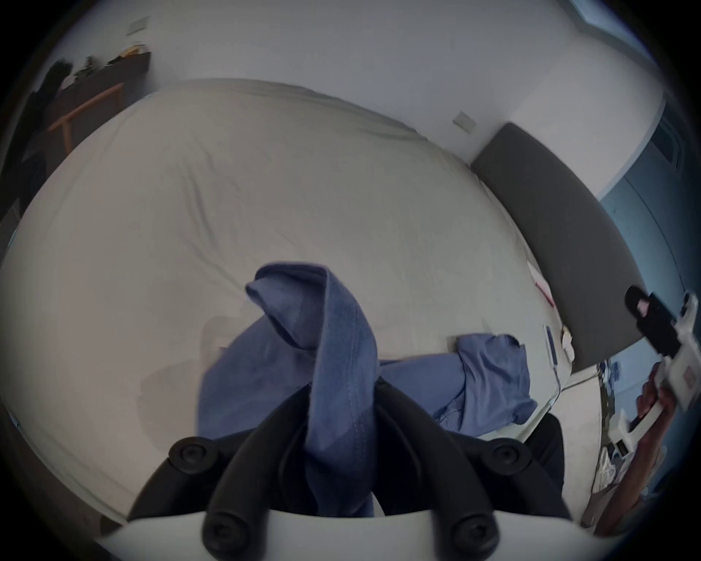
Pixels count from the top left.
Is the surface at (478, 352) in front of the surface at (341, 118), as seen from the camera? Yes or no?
Yes.

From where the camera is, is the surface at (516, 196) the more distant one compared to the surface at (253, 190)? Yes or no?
Yes.

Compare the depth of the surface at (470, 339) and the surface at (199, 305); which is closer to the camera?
The surface at (199, 305).

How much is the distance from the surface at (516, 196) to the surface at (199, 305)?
142.9 cm.

